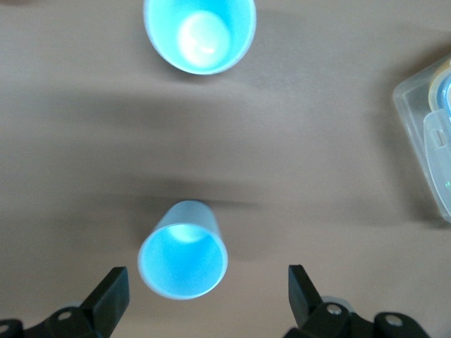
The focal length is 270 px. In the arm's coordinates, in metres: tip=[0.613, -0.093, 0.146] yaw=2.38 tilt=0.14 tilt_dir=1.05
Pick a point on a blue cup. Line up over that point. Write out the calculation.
Blue cup: at (202, 36)
Where the gripper would land: (211, 189)
Error right in the image ≈ -0.005 m
Error up in the image ≈ 0.159 m
Image right, in the arm's axes = (cos(yaw), sin(yaw)) = (cos(2.38), sin(2.38)) = (-0.724, 0.690)
Image up, in the arm's axes = (-sin(yaw), cos(yaw)) = (-0.690, -0.724)
Move = error right × image right + error up × image up = -0.005 × (-0.724, 0.690) + 0.159 × (-0.690, -0.724) = (-0.106, -0.119) m
Target = tip + move = (0.613, -0.093) + (-0.106, -0.119) = (0.507, -0.212) m
Length of the move = √((-0.106)² + (-0.119)²) = 0.159 m
Lined up before the move (within 0.02 m)? 0.159 ≥ 0.02, so no
